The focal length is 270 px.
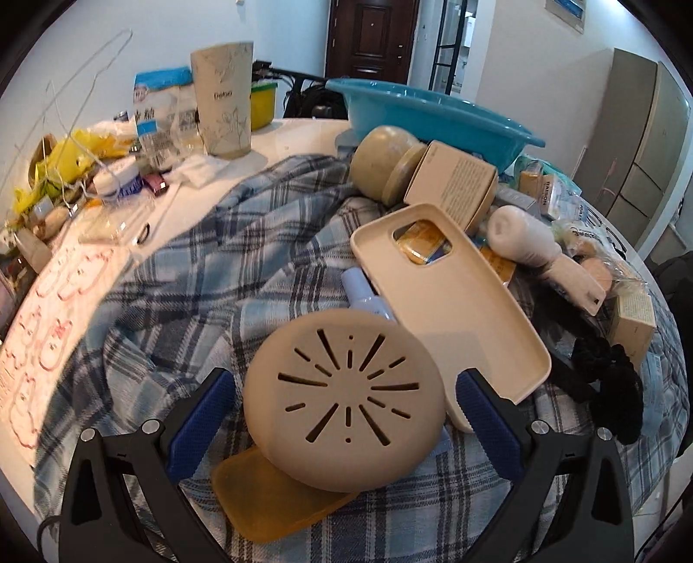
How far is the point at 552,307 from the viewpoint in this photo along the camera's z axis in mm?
167

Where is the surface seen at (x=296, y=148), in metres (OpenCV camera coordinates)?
(-0.070, -0.205, 0.335)

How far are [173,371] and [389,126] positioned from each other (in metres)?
0.241

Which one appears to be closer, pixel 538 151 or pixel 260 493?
pixel 260 493

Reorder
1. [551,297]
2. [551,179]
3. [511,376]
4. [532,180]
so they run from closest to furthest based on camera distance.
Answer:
[511,376], [551,297], [532,180], [551,179]

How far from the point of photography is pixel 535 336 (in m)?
0.125

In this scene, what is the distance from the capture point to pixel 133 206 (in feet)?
0.711

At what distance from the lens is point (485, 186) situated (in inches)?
6.32

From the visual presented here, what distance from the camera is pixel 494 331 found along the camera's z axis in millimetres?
136

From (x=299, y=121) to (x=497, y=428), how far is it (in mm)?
546

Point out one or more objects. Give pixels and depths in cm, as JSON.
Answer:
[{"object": "beige slotted disc", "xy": [344, 392], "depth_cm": 9.3}]

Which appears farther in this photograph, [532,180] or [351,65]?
[351,65]

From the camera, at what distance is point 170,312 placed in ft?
0.421

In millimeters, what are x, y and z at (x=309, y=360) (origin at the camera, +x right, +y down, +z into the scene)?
(-14, 27, 101)

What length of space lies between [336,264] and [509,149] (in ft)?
0.857

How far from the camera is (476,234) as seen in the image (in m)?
0.194

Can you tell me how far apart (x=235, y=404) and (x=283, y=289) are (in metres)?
0.069

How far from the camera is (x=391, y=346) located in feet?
0.354
